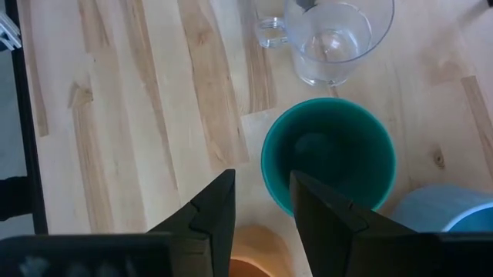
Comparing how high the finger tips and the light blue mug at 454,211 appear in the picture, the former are higher.
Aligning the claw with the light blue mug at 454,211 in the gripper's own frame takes 0.118 meters right and 0.041 meters down.
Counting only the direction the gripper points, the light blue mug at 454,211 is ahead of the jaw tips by 0.031 meters.
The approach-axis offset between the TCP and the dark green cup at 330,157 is 0.122 meters.
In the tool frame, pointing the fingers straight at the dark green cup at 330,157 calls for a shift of 0.071 meters right and 0.047 meters down.
